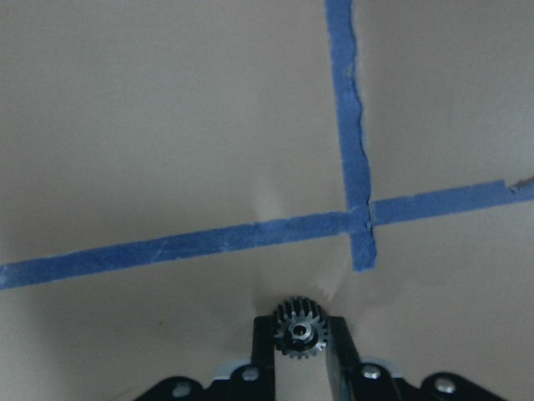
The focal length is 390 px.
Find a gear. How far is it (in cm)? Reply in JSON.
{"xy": [301, 325], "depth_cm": 14.9}
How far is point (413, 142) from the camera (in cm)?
13.9
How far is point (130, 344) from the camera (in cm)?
15.8
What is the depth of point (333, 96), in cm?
13.4
